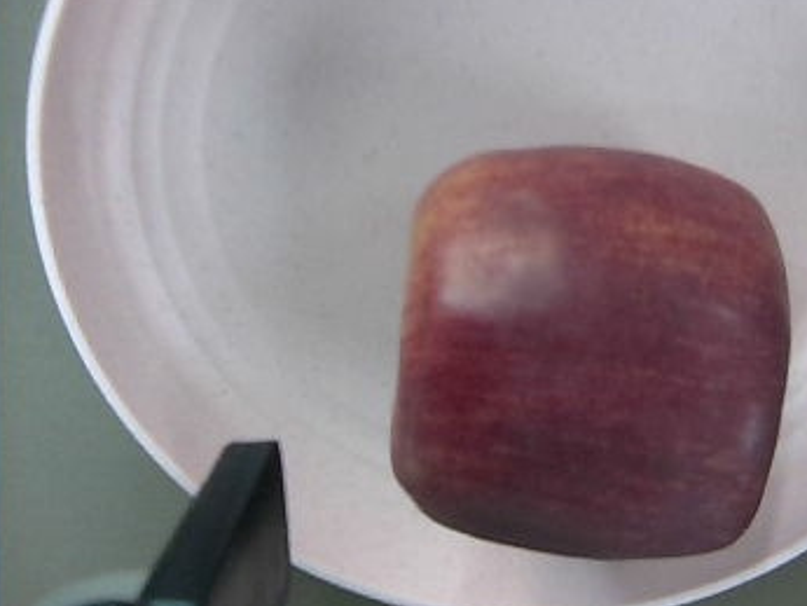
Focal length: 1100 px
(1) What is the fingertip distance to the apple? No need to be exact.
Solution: approx. 0.02 m
